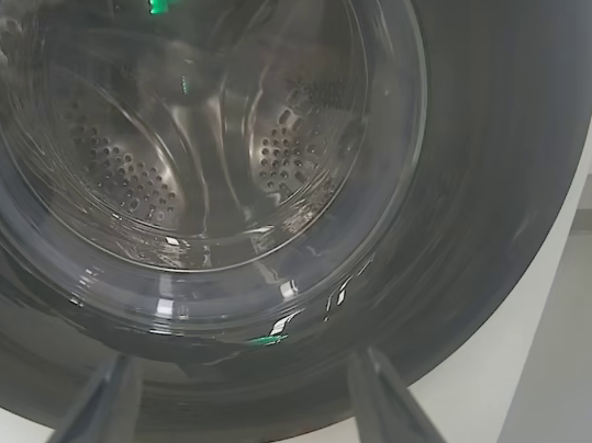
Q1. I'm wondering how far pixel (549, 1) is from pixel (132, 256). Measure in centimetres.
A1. About 32.1 centimetres, straight-line.

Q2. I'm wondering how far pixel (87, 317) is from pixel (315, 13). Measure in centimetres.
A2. About 26.2 centimetres, straight-line.

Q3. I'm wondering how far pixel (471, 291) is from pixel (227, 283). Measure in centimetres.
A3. About 18.7 centimetres, straight-line.

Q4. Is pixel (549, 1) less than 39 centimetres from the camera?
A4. yes

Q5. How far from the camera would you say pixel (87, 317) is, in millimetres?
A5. About 379 millimetres.

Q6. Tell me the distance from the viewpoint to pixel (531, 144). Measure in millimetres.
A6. That's 354 millimetres.

